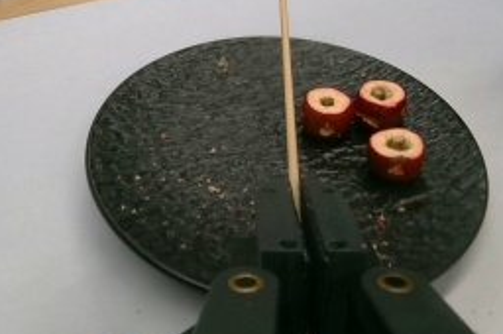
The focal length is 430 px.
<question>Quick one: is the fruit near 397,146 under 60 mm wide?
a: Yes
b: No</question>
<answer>a</answer>
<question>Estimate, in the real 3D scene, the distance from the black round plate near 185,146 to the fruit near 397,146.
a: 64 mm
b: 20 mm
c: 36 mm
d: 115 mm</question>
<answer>d</answer>
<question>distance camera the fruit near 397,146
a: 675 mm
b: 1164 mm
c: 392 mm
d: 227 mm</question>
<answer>d</answer>
